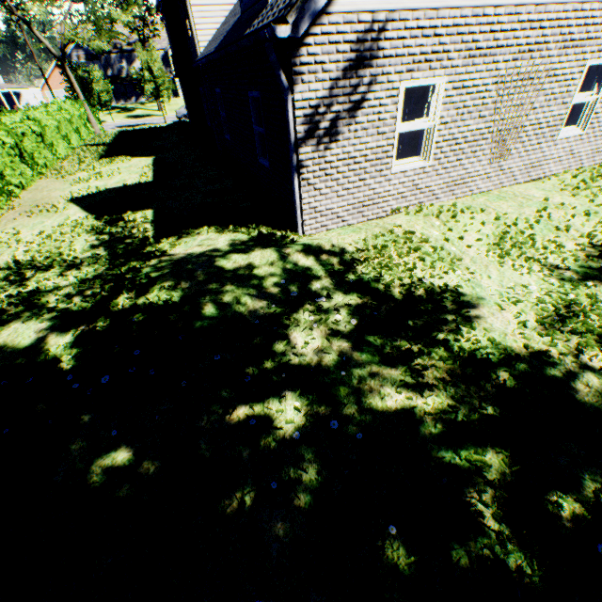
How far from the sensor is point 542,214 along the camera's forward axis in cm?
632

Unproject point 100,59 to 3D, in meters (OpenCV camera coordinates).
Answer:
(-32.96, -39.60, 49.41)

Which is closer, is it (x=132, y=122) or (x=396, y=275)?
(x=396, y=275)

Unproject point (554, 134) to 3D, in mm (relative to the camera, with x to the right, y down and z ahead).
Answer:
(6441, -4219, 7648)

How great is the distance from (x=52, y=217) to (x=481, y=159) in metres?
12.1

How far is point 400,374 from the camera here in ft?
11.8

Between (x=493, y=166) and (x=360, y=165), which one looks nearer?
(x=360, y=165)

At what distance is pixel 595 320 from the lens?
4.07 metres

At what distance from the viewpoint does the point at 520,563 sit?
2.15 m

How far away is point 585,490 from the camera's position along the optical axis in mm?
2531

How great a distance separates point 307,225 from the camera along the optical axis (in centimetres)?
640

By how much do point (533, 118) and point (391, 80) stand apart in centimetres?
423

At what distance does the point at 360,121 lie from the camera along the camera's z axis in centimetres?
564

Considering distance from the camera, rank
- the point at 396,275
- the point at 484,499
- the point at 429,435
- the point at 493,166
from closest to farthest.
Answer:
the point at 484,499
the point at 429,435
the point at 396,275
the point at 493,166

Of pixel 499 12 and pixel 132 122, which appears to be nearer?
pixel 499 12

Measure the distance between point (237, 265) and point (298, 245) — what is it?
1.21 m

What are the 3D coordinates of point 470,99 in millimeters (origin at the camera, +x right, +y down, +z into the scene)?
(3517, -4179, 6234)

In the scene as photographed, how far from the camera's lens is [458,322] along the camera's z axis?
4148 millimetres

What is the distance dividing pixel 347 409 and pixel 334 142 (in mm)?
4800

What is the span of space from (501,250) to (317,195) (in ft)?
11.6

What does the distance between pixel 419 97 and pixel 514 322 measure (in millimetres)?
4927

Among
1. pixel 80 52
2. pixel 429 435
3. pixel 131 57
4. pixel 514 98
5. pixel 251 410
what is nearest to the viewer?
pixel 429 435

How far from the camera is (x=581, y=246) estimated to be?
5.46 m
